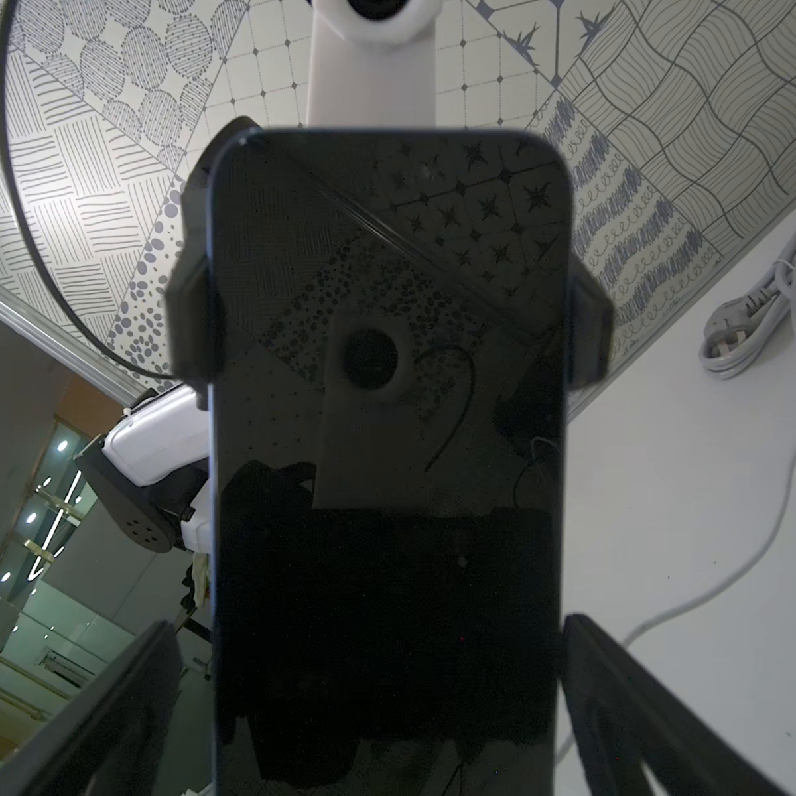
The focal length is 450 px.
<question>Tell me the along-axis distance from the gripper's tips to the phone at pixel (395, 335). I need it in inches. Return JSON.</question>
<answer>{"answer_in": 0.8}</answer>
